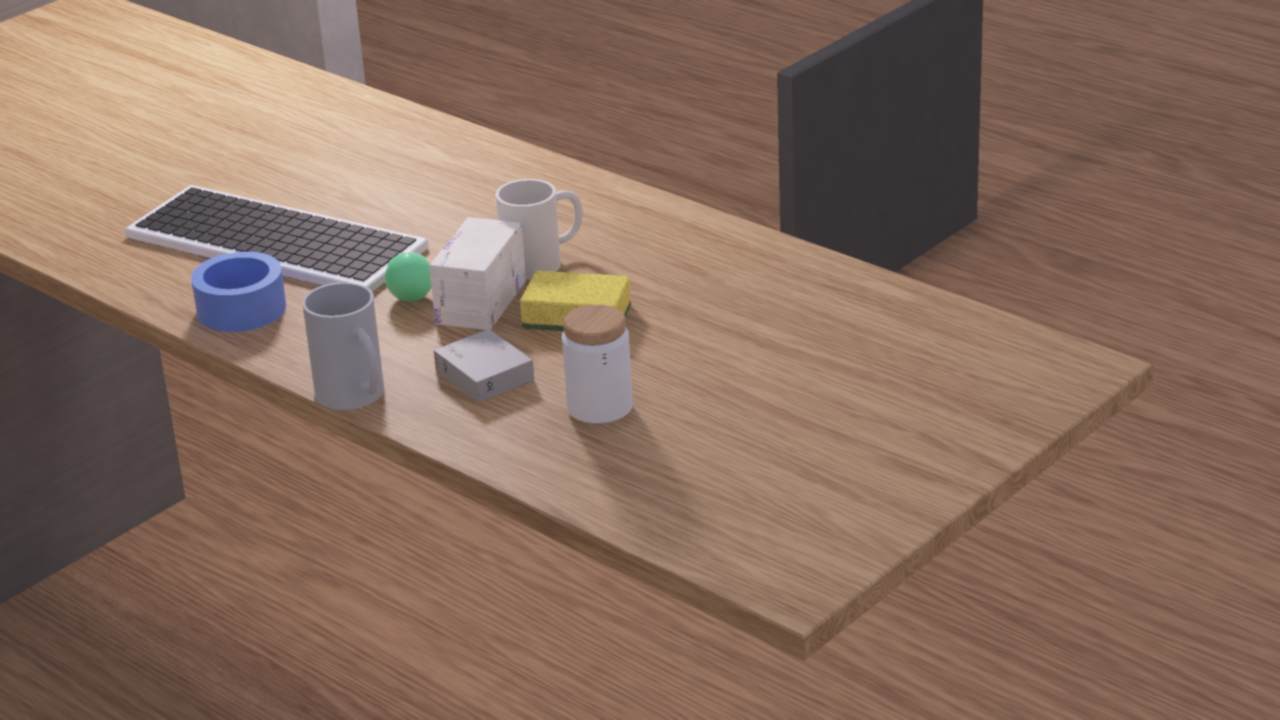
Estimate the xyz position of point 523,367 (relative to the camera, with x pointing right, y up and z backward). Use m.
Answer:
(-0.125, -0.008, -2.573)

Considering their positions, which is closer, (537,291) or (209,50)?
(537,291)

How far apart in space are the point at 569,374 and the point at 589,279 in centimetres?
24.2

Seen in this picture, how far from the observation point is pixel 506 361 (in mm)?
2576

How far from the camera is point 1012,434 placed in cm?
245.4

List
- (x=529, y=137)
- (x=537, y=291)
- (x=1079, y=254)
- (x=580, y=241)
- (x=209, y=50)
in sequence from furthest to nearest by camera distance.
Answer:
(x=529, y=137) → (x=1079, y=254) → (x=209, y=50) → (x=580, y=241) → (x=537, y=291)

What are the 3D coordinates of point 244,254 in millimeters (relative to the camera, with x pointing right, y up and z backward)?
(-458, 122, -2771)

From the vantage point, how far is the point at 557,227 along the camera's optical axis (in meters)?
2.784

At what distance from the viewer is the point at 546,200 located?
274.6 centimetres

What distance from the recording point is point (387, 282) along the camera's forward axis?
2732 millimetres

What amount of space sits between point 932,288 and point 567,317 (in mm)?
477

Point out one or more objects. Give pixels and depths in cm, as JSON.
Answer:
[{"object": "mug", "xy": [537, 220], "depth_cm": 274.9}, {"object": "sponge", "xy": [569, 294], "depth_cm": 267.6}]

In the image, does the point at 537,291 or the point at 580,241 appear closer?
the point at 537,291

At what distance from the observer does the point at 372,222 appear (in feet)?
9.613

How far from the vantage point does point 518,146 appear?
121.86 inches

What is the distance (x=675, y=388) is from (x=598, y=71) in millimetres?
3130

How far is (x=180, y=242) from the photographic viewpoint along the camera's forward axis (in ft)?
9.452

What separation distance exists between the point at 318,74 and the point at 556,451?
1051mm
